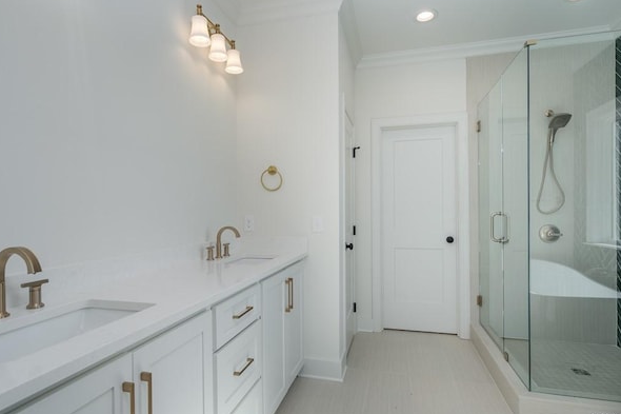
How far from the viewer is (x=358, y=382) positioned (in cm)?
226

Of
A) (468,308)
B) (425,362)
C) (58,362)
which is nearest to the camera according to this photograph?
(58,362)

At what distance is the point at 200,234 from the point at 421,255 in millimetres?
2154

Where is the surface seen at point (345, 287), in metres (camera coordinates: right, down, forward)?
(0.27, 0.62, 2.56)

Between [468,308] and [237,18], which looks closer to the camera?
[237,18]

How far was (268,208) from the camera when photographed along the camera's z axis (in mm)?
2445

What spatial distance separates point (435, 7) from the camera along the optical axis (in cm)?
245

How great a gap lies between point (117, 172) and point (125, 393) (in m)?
0.97

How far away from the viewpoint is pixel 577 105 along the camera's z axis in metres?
2.25

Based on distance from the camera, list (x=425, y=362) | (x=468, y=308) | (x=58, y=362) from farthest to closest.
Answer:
(x=468, y=308) → (x=425, y=362) → (x=58, y=362)

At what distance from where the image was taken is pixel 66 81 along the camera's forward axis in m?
1.21

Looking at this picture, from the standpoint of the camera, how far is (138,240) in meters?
1.55

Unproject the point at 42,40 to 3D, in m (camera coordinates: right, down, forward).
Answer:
(-0.94, -0.58, 1.13)

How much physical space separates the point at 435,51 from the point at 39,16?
9.69 feet

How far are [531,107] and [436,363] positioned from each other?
1.94 m

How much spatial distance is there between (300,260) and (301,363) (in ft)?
2.27

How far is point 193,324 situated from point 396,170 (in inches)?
104

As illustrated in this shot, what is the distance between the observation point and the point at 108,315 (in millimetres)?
1118

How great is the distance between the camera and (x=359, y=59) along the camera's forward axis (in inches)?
126

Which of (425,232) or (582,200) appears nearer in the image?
(582,200)

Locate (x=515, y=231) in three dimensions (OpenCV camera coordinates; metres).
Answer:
(1.43, 0.17, 2.33)

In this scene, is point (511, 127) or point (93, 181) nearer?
point (93, 181)

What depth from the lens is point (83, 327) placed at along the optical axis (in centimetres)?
112
